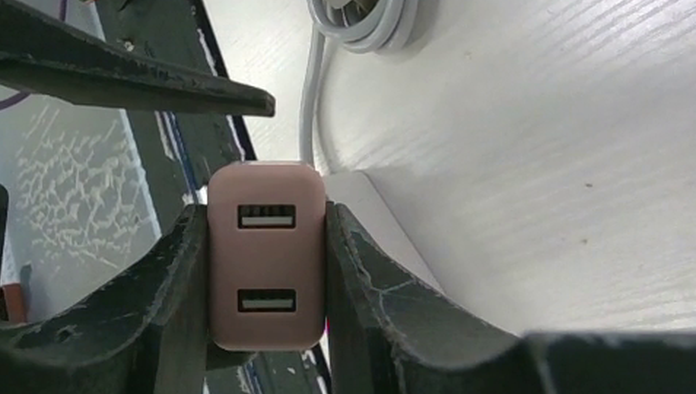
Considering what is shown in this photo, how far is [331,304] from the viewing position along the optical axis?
109 mm

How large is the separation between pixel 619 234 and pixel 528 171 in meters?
0.039

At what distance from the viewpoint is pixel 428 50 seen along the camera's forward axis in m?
0.278

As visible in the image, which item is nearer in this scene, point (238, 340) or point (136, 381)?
point (136, 381)

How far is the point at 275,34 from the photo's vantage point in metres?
0.346

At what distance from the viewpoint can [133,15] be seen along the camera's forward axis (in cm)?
44.4

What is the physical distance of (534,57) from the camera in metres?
0.246

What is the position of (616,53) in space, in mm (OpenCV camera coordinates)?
(92, -50, 226)

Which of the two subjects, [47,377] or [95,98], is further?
[95,98]

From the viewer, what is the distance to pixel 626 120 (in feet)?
0.745

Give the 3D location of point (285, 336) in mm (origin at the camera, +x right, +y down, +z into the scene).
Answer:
(-14, 30, 138)

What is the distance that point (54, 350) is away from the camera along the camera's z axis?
0.214 feet

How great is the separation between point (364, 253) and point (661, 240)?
15.3cm

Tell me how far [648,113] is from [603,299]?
68 millimetres

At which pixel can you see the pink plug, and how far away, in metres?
(269, 256), 0.135 metres

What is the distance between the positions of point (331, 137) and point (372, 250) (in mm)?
217

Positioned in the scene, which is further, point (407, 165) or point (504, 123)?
point (407, 165)

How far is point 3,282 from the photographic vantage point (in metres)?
0.727
